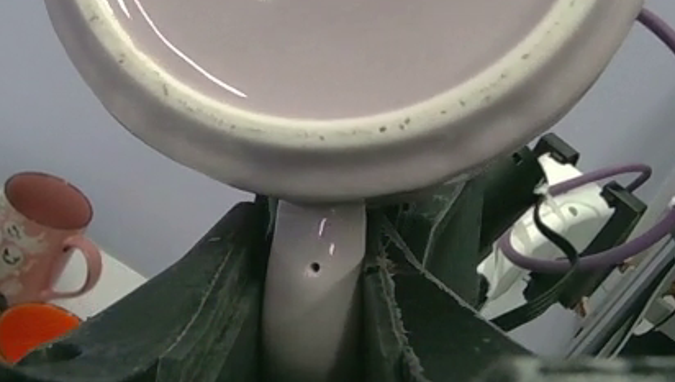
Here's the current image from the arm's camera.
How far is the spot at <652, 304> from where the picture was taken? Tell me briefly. Close to 84.4 cm.
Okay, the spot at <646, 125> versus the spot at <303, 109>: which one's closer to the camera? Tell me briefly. Looks like the spot at <303, 109>.
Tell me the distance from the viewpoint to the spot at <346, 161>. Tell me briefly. About 10.7 cm from the camera.
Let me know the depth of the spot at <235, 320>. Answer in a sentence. The camera is 10.1 cm from the spot at <235, 320>.
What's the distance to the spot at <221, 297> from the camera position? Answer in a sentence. The camera is 9.7 cm from the spot at <221, 297>.
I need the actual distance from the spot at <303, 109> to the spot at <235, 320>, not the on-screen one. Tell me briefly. About 3.3 cm.
